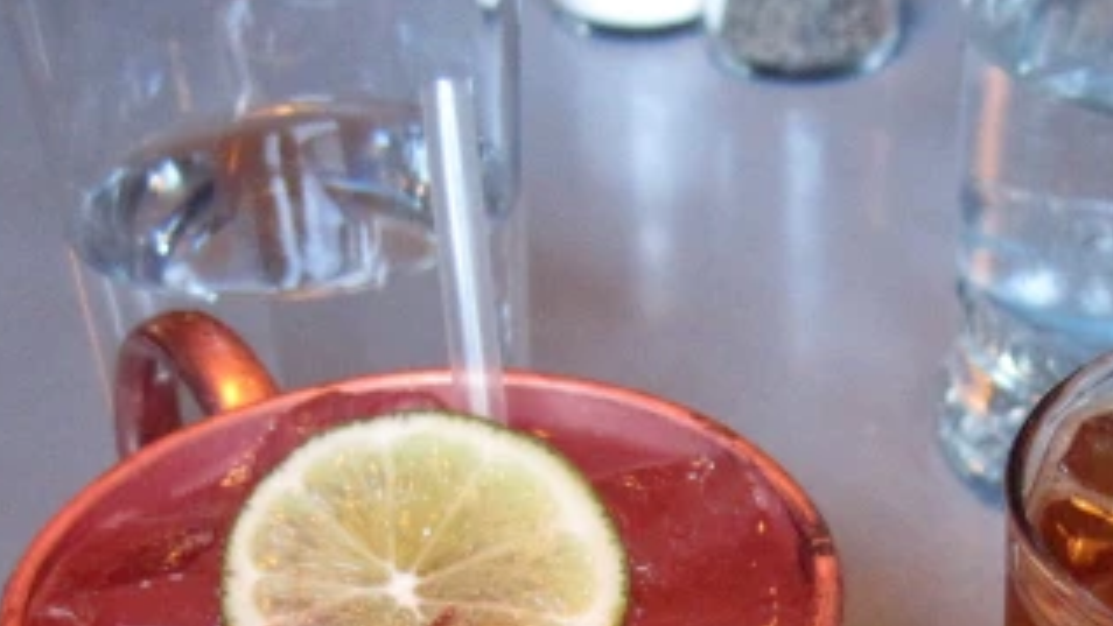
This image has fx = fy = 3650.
From the camera, how far is the white plastic straw at (463,250)? Give it in metres.
0.447

How wide must the gripper open to fit around the white plastic straw at (463,250)? Give it in metres.
0.006

